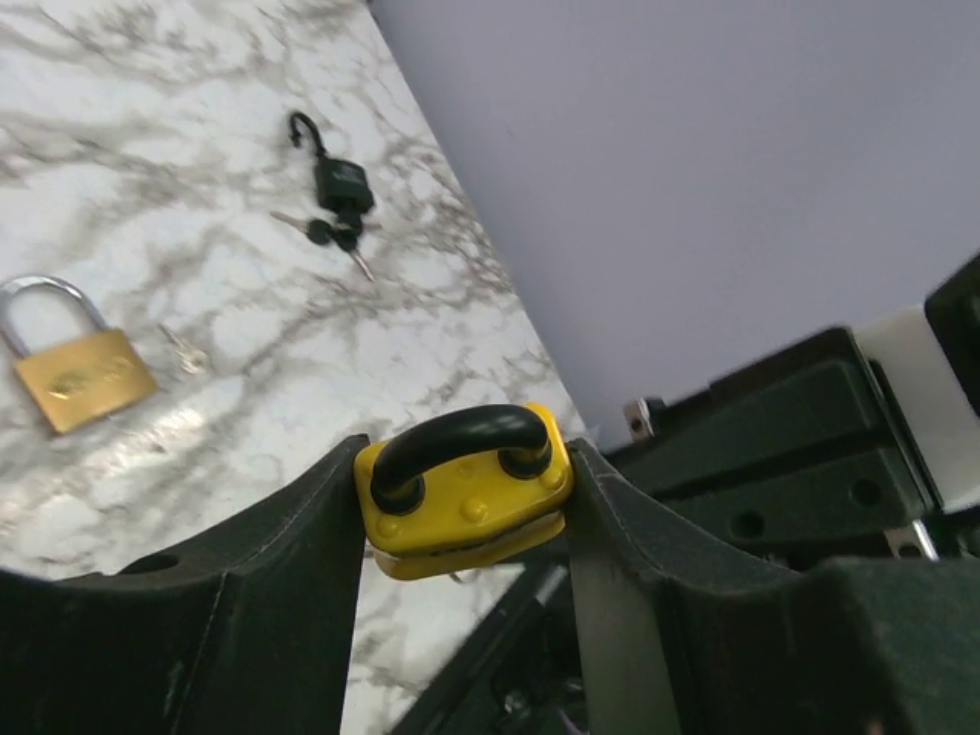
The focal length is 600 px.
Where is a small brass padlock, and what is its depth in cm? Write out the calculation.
Pixel: (86, 378)
Opposite edges: (19, 277), (109, 412)
Span in the image = sqrt((109 - 19)^2 + (412 - 277)^2) = 162 px
True span ≈ 10.5 cm
Depth = focal length * true span / span in the image = 600 * 10.5 / 162 = 38.9 cm
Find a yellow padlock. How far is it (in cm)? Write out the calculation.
Pixel: (467, 489)
Opposite edges: (363, 519), (568, 460)
Span in the image = sqrt((568 - 363)^2 + (519 - 460)^2) = 213 px
True span ≈ 4.2 cm
Depth = focal length * true span / span in the image = 600 * 4.2 / 213 = 11.8 cm
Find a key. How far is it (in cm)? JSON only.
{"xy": [192, 359], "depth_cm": 44.9}
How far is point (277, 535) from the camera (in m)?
0.087
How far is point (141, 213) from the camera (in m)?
0.457
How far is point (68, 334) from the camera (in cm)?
39.2
